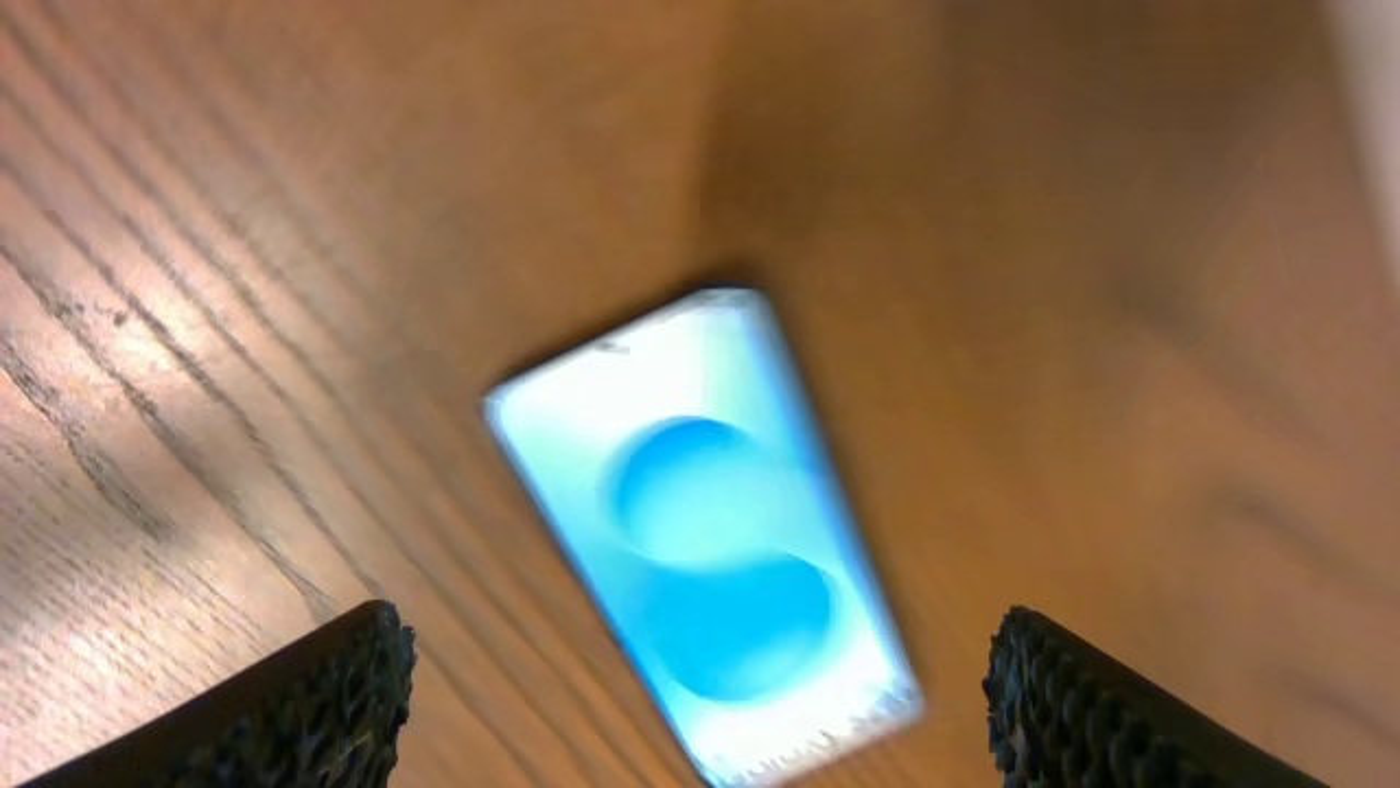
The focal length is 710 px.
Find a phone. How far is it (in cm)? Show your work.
Location: (659, 436)
Edges: (598, 603), (838, 490)
Apparent size = √((838 − 598)² + (603 − 490)²) = 265 px
Real size ≈ 7.3 cm
Depth = focal length × real size / apparent size = 710 × 7.3 / 265 = 19.6 cm
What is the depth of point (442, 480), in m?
0.18
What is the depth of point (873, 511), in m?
0.21
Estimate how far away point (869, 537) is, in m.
0.21
